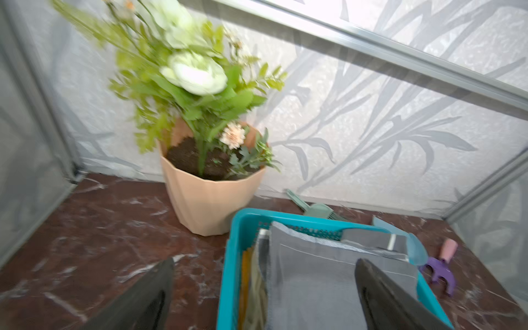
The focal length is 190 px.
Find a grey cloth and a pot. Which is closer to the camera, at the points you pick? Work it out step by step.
Grey cloth: at (393, 242), depth ≈ 36.4 cm
Pot: at (206, 202), depth ≈ 29.3 cm
Comparison: 29.3 < 36.4
Closer to the camera: pot
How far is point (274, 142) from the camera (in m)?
0.47
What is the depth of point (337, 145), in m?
0.49
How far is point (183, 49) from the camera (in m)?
0.19
